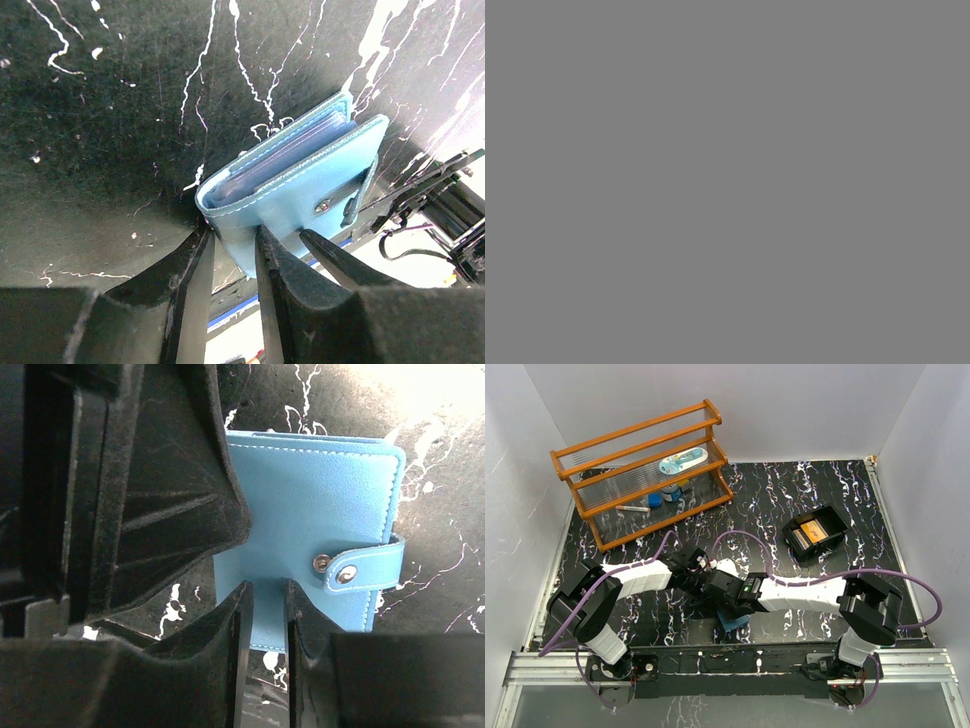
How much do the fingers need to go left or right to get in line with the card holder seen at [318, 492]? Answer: Right 22 millimeters
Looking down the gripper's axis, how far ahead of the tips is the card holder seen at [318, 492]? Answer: Around 18 millimeters
